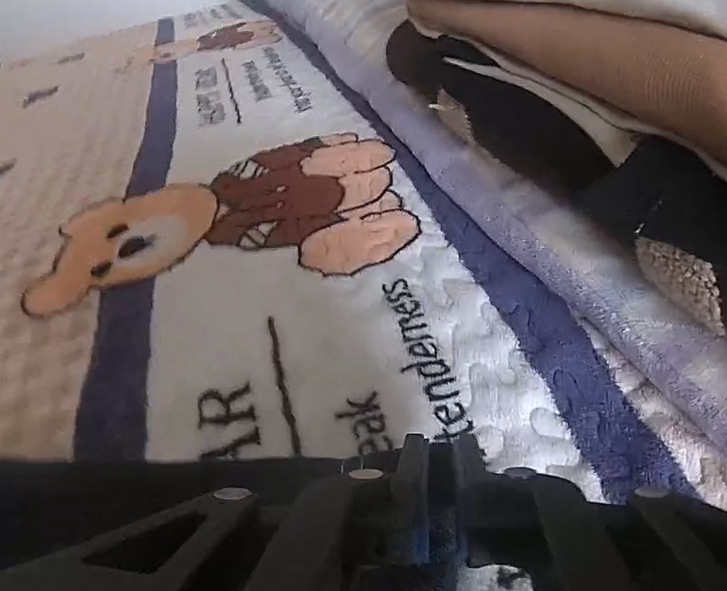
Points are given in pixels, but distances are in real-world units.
**Question:** How distant is point (691, 236) from point (616, 408)?
**Answer:** Around 6.9 cm, point to point.

**Question:** What's the distance from my viewpoint to point (50, 415)?
**Answer:** About 23.7 cm.

**Question:** Is point (84, 446) less than 15 cm out from the lens?
**Answer:** nope

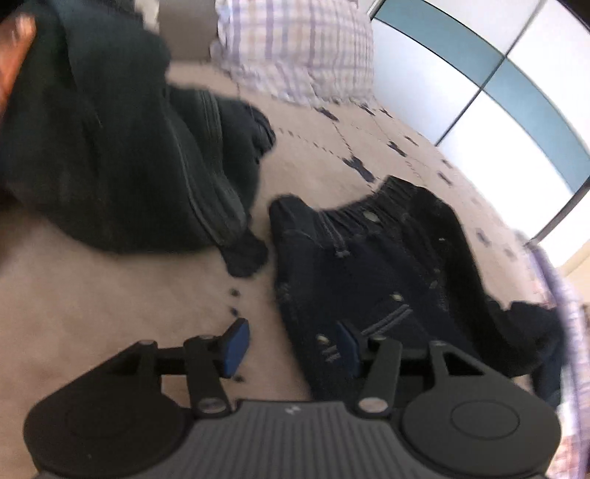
**Question:** How distant is point (212, 295) from point (386, 350)?
**Answer:** Around 10.8 cm, point to point.

**Question:** What's the distance from my viewpoint to point (162, 189)?
**Answer:** About 12.1 cm.

**Question:** Is point (212, 295) less than 20 cm out from the lens?
**Answer:** yep

